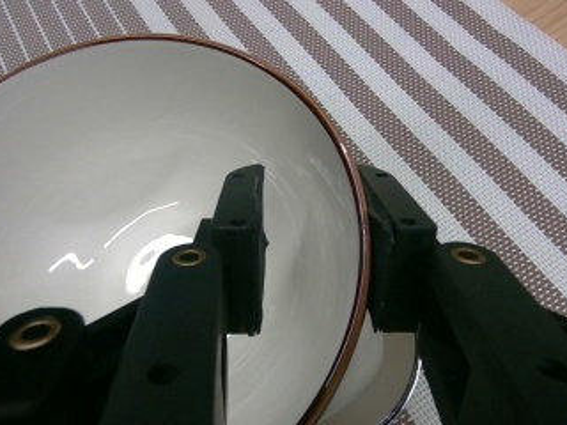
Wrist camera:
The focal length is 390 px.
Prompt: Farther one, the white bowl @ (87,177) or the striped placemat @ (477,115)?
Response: the striped placemat

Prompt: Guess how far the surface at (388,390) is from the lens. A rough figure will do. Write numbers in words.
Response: twelve centimetres

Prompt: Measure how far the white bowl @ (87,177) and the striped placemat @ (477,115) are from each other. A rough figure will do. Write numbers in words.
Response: sixteen centimetres

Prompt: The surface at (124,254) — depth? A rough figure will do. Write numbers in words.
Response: fifteen centimetres

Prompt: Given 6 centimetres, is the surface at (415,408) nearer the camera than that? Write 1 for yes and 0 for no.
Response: 0

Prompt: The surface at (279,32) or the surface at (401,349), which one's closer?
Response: the surface at (401,349)

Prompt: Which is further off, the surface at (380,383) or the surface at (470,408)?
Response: the surface at (380,383)

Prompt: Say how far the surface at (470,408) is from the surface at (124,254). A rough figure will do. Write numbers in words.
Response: thirteen centimetres

